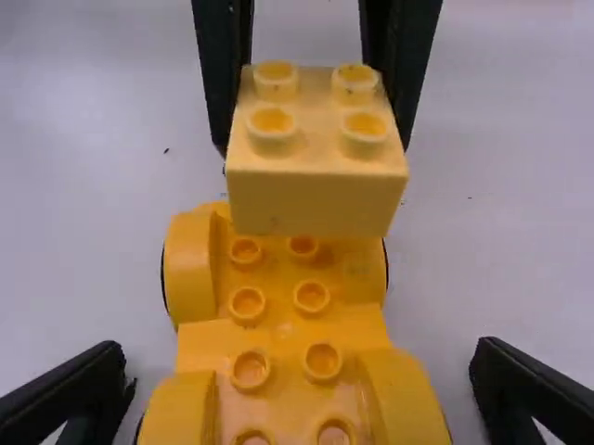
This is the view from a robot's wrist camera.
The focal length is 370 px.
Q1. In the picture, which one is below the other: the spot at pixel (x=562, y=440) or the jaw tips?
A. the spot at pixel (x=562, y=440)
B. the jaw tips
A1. A

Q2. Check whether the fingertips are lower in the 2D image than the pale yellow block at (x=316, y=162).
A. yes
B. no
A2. A

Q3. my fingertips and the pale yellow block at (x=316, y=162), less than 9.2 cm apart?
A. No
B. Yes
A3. B

